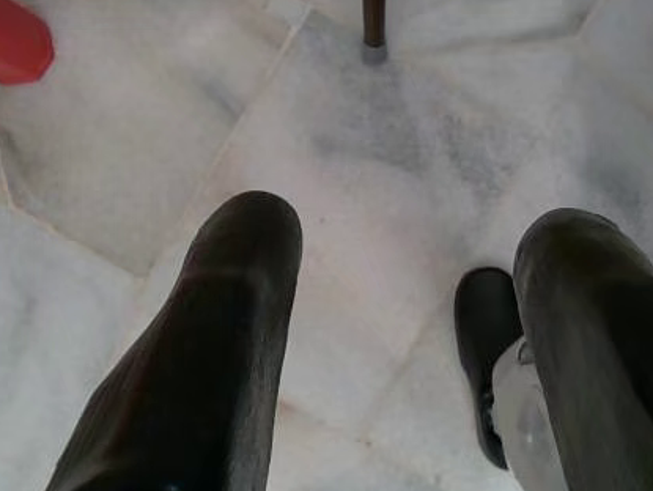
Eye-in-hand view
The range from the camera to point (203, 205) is 66.4cm.
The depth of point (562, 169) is 62.0cm.
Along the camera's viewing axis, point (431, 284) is 63.6cm out.
